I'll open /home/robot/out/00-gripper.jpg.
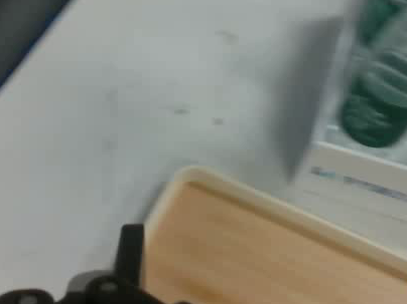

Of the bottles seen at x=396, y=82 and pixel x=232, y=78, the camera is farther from pixel x=232, y=78.
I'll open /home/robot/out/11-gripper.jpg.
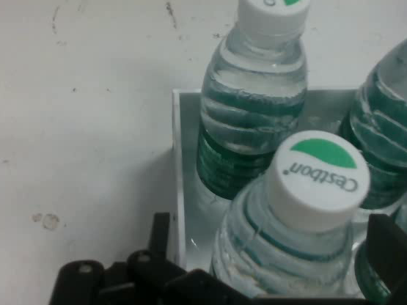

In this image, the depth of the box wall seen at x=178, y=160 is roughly 28.2cm.
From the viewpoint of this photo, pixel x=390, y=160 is 26.6cm away.
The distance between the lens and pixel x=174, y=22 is 46.3cm.
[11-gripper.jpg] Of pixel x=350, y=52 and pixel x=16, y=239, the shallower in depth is pixel x=16, y=239.
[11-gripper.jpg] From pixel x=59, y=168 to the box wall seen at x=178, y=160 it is 13.2cm.
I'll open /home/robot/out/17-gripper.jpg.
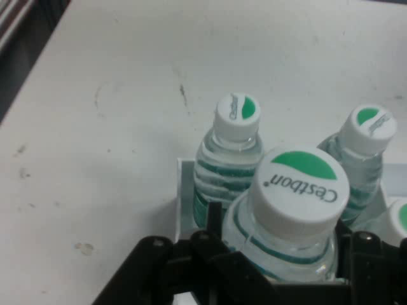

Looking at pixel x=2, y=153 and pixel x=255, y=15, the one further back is pixel x=255, y=15.
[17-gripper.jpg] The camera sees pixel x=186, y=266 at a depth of 13.0cm.
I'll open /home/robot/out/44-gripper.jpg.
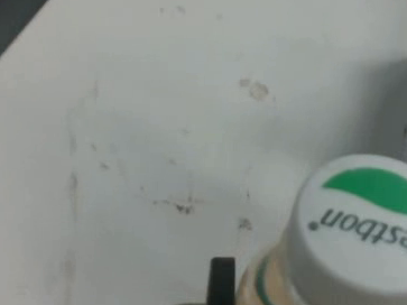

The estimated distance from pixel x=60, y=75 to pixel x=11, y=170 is 7.5cm.
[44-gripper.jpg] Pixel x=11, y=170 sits 39.7cm from the camera.
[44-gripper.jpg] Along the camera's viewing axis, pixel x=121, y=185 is 39.5cm out.
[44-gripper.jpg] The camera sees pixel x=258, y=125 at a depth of 42.2cm.
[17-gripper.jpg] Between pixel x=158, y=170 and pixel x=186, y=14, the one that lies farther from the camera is pixel x=186, y=14.
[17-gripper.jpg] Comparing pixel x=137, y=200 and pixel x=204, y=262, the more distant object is pixel x=137, y=200.
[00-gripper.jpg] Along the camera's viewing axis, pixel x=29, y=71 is 56.0cm out.
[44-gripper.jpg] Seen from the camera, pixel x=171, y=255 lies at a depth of 37.2cm.
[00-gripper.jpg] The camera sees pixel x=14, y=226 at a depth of 49.2cm.
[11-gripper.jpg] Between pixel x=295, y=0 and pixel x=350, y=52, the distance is 27.8cm.
